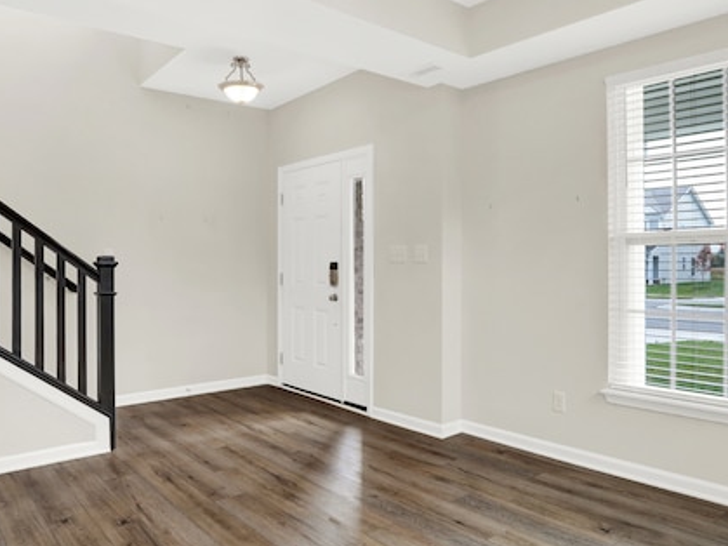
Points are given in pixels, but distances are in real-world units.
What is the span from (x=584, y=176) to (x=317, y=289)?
2.61 meters

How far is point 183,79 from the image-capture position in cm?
493

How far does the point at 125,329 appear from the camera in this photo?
5115 millimetres

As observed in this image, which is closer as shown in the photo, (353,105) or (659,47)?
(659,47)

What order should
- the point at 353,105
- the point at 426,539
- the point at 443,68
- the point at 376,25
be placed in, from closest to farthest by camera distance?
the point at 426,539 < the point at 376,25 < the point at 443,68 < the point at 353,105

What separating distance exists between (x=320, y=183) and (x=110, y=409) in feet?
8.27

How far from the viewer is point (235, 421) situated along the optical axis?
4.68 meters

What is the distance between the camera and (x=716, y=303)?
10.4 feet

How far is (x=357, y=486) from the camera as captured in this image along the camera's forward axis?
337 centimetres

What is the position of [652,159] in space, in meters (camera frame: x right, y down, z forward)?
(1.62, -0.64, 3.39)

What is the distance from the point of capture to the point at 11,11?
14.9 ft

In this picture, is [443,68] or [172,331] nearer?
[443,68]

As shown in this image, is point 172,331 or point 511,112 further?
point 172,331

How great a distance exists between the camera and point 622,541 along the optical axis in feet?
8.91

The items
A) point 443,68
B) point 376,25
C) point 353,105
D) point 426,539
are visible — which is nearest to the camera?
point 426,539

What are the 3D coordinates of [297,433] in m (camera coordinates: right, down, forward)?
(-0.47, 1.14, 4.36)

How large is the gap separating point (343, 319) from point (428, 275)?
1.05 meters

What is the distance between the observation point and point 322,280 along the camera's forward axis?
17.6ft

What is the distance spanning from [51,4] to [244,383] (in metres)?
3.67

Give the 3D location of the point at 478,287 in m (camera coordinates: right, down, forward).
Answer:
(0.81, 0.10, 4.28)

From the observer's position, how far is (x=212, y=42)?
4016 mm

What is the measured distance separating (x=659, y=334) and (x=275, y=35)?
273 centimetres

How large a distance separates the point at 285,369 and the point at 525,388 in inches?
102
